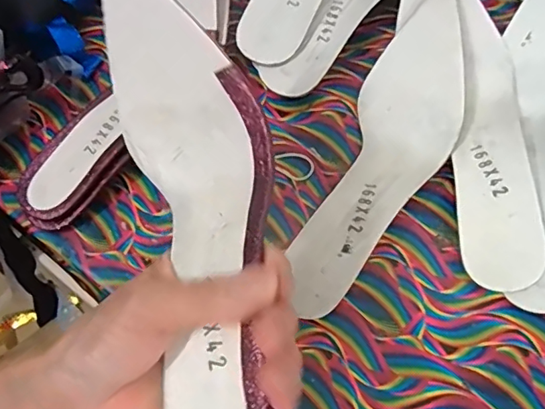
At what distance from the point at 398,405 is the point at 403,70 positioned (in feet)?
0.817

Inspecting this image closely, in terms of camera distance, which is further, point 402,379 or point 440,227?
point 440,227

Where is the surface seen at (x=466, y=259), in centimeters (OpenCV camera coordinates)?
(13.5, 3.9, 36.8)

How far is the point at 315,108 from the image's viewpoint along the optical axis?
43.2 centimetres

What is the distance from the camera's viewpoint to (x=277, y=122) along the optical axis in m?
0.427

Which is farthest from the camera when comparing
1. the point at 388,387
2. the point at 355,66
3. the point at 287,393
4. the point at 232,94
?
the point at 355,66

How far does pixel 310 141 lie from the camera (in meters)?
0.420

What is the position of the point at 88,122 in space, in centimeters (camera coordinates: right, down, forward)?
(-14.3, -6.4, 39.5)

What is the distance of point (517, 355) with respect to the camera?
34.6 cm

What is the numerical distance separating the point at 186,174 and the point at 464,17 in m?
0.271

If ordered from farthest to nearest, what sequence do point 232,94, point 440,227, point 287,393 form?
point 440,227, point 232,94, point 287,393

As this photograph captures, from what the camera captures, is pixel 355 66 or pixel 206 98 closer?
pixel 206 98

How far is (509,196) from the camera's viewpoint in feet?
1.225

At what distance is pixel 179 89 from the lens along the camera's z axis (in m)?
0.273

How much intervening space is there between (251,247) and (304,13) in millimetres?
261

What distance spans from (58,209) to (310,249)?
186 millimetres

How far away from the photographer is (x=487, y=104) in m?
0.407

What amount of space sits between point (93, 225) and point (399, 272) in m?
0.231

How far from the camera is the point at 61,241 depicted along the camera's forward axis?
38.0 cm

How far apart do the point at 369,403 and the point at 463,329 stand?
0.270ft

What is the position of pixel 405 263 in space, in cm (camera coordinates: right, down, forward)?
(9.5, 4.3, 37.5)

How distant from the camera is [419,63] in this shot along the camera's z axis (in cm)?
40.9

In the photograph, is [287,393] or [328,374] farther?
[328,374]
